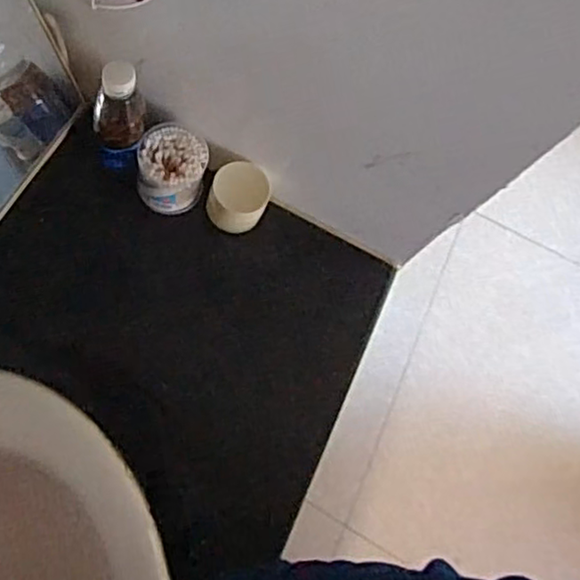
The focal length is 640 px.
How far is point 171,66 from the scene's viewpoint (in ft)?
2.078

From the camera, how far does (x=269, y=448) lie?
677mm

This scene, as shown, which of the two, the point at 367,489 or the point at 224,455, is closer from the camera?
the point at 224,455

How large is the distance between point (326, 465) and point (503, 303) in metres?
0.574

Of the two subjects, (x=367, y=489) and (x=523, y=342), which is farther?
(x=523, y=342)

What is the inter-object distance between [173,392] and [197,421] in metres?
0.036

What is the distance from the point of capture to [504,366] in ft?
5.402

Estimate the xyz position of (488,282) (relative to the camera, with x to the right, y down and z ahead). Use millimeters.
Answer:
(448, -38, 1678)

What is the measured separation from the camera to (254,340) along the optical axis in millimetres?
704

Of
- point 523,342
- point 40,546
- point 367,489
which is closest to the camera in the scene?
point 40,546

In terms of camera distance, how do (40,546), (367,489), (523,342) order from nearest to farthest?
1. (40,546)
2. (367,489)
3. (523,342)

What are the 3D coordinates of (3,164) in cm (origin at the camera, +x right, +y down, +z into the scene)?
(-41.7, -17.7, 85.3)

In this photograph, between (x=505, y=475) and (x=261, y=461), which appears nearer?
(x=261, y=461)

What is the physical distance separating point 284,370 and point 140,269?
0.183 meters

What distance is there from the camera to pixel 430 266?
1.632 m

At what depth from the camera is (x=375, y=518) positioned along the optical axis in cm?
146.1

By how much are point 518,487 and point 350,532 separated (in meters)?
0.384

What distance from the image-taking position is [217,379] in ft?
2.253

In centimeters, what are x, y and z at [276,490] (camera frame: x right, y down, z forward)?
(-2.2, 18.2, 66.5)

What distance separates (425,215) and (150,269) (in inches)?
11.28

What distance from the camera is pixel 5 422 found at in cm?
62.0

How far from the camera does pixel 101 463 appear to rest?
627 mm

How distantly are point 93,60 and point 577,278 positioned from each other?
1439mm
